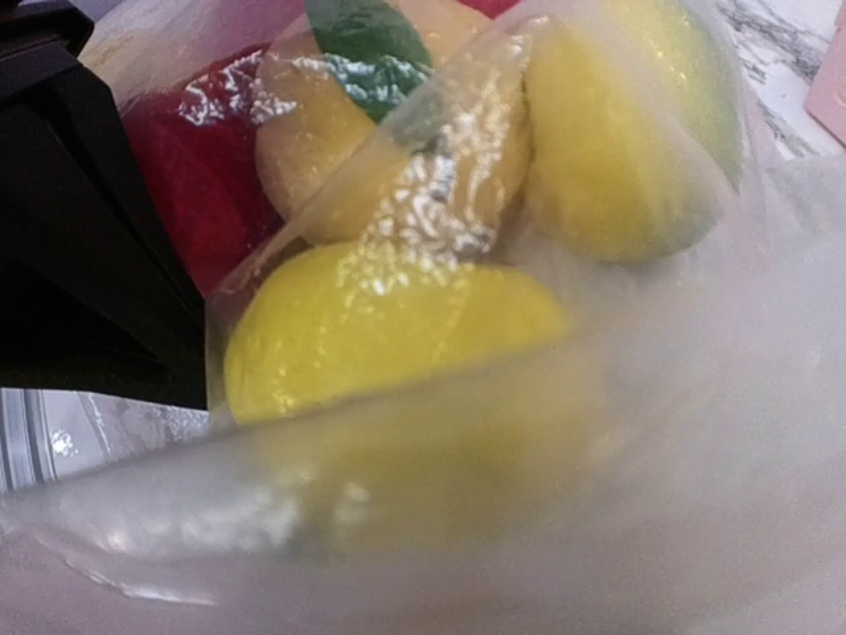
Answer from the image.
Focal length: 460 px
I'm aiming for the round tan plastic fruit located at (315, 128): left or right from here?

left

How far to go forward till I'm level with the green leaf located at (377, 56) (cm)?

3.4 centimetres

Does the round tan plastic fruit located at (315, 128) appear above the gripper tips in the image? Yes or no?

yes

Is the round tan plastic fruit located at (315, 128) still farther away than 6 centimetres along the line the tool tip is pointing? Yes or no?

no

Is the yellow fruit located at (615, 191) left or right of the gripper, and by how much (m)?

right: 0.038 metres

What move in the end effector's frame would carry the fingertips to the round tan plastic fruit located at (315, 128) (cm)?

left: 2.2 centimetres / up: 8.3 centimetres / forward: 3.4 centimetres

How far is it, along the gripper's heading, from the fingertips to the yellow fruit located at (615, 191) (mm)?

23 millimetres

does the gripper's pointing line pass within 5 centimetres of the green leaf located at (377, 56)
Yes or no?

no

